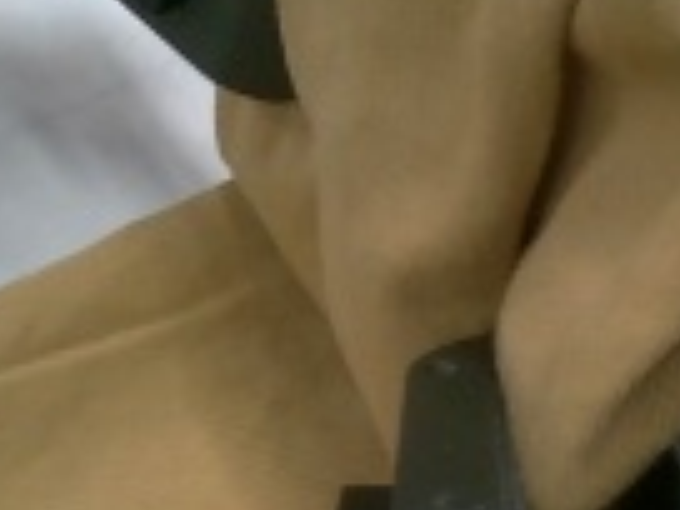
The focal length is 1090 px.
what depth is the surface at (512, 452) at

82 millimeters

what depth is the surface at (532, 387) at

87 millimeters

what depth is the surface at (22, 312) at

207 millimeters

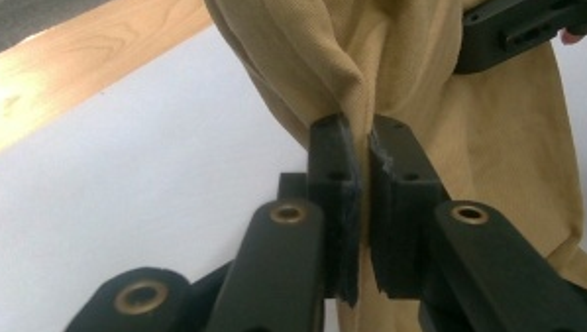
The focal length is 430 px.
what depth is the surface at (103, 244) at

215 millimeters

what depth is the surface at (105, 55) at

331 millimeters

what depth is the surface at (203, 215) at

229 millimeters

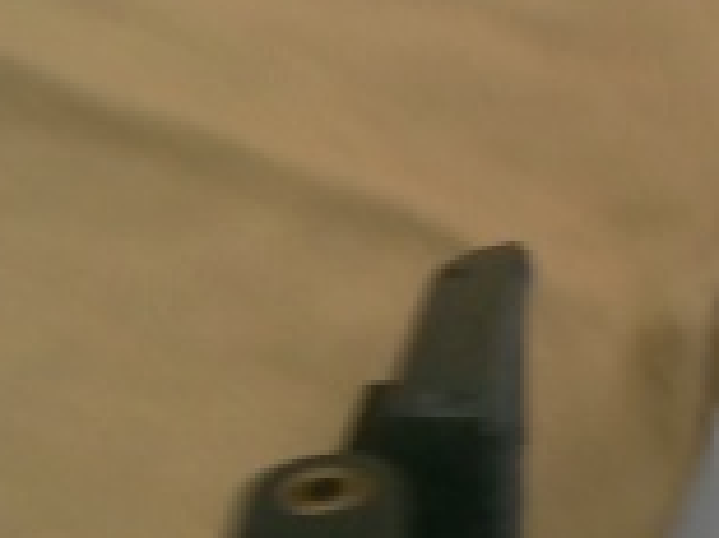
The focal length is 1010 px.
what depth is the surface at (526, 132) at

119 millimeters

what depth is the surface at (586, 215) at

110 millimeters

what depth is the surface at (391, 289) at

111 millimeters

